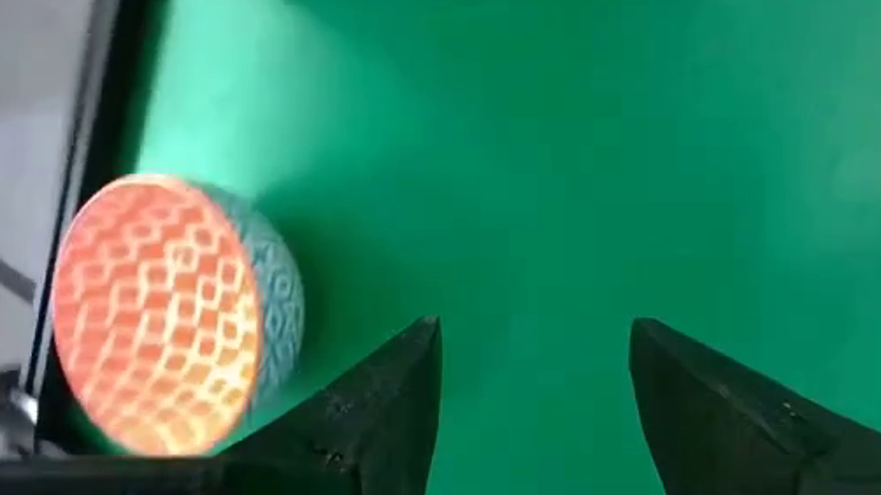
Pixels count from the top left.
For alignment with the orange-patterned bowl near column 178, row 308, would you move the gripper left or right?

Left

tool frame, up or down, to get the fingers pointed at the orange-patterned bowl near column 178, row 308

Down

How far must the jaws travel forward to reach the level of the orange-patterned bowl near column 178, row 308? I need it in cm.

~13.3cm

